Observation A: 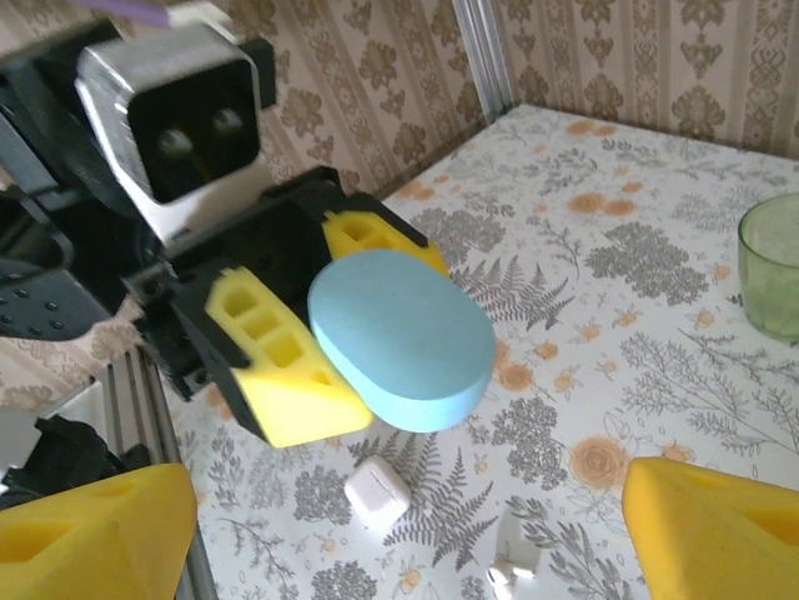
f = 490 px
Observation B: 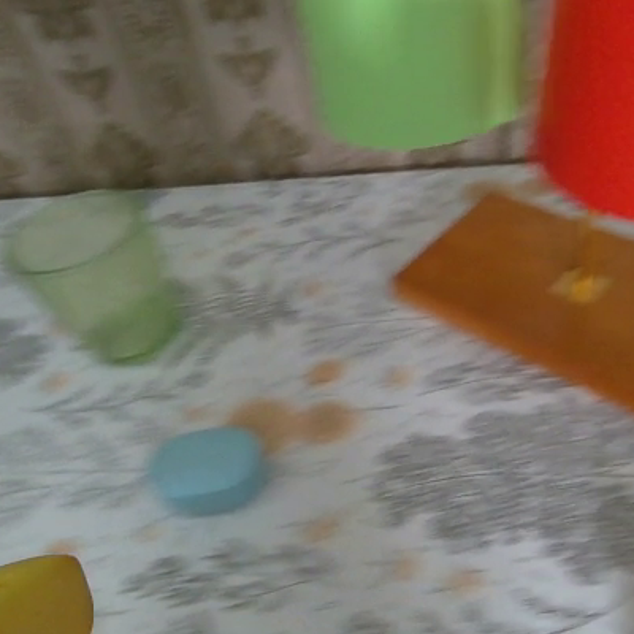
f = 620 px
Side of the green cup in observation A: right.
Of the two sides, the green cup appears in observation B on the left.
